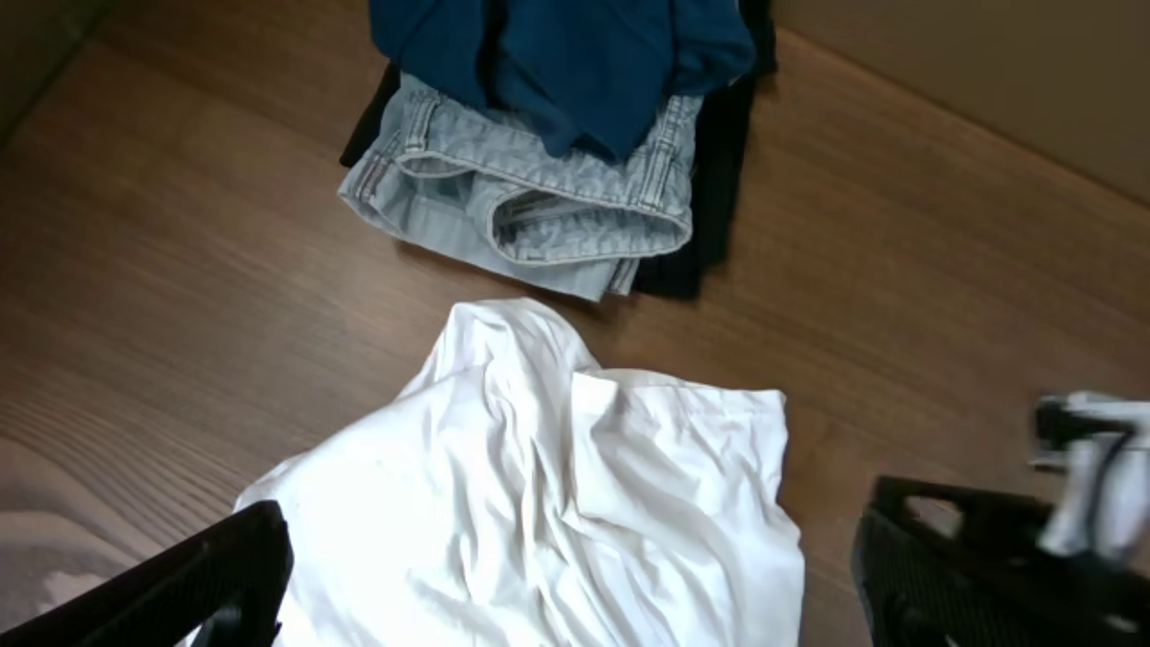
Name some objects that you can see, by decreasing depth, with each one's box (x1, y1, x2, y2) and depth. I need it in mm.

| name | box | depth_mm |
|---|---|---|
| black folded garment | [340, 0, 778, 300] | 444 |
| light blue denim jeans | [340, 74, 703, 300] | 375 |
| white cloth | [237, 300, 803, 647] | 360 |
| dark blue shirt | [368, 0, 755, 162] | 353 |

